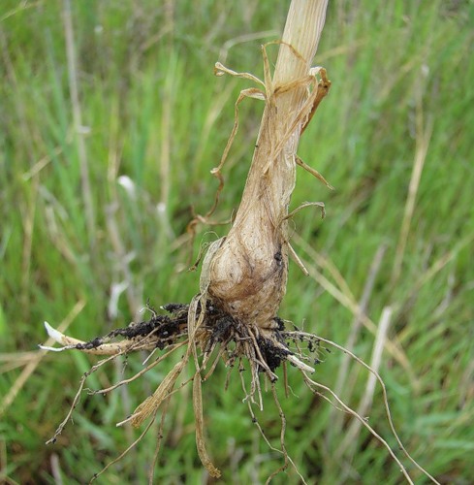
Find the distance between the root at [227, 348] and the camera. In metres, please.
0.217

